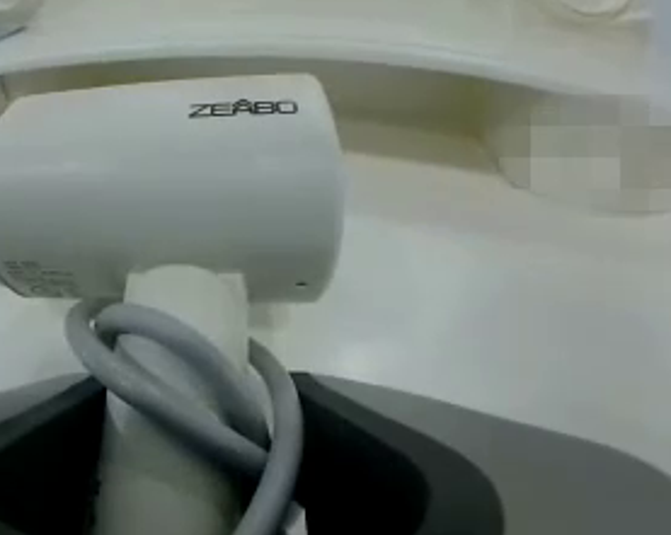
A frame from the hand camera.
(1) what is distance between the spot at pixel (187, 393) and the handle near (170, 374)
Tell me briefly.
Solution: I'd say 7 millimeters.
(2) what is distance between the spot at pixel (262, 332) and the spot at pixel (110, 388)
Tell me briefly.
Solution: I'd say 90 millimeters.
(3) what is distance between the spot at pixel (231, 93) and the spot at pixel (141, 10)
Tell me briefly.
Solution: I'd say 245 millimeters.
